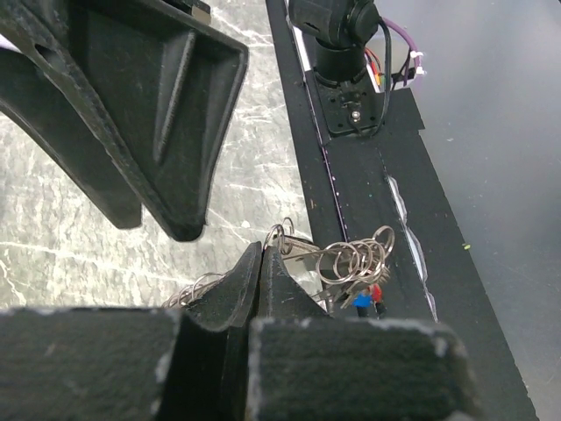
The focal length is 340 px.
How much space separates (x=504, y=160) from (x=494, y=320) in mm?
178

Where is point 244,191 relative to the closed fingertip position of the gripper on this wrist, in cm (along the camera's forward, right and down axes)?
(26.8, -3.6, -4.3)

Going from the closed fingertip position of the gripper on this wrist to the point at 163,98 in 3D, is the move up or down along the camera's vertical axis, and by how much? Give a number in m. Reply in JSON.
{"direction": "up", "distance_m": 0.058}

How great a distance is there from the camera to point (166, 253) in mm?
401

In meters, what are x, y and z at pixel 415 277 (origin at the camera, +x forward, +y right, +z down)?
(0.346, 0.138, 0.066)

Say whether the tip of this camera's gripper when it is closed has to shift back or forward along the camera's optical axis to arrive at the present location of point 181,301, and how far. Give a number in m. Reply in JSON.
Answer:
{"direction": "forward", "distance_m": 0.223}

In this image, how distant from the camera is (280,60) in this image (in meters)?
0.497

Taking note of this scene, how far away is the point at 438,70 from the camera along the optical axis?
1.448ft

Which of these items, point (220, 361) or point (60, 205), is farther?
point (60, 205)

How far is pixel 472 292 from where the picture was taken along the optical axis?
13.06 inches

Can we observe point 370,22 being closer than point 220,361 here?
No

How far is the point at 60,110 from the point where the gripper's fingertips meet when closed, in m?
0.115

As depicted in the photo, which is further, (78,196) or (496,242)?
(78,196)

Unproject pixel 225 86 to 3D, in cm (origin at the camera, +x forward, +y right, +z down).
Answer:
(13.2, -2.1, -4.9)

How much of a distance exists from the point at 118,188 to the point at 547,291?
0.379m

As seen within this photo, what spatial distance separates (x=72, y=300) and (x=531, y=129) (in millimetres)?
567

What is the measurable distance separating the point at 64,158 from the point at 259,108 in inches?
13.22

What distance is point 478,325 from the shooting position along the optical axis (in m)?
0.320

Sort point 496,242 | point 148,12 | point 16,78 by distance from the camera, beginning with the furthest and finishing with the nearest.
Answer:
1. point 496,242
2. point 16,78
3. point 148,12

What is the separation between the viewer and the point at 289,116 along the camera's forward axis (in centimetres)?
45.5

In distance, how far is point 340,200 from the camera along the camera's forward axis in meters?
0.394

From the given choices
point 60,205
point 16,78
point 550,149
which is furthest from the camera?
point 60,205

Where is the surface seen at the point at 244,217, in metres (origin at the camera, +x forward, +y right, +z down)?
(0.403, -0.040, 0.006)

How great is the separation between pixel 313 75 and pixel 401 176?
187 millimetres

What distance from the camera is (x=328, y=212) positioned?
0.393 m

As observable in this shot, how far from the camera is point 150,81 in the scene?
0.387 ft

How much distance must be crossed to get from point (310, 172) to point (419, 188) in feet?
0.412
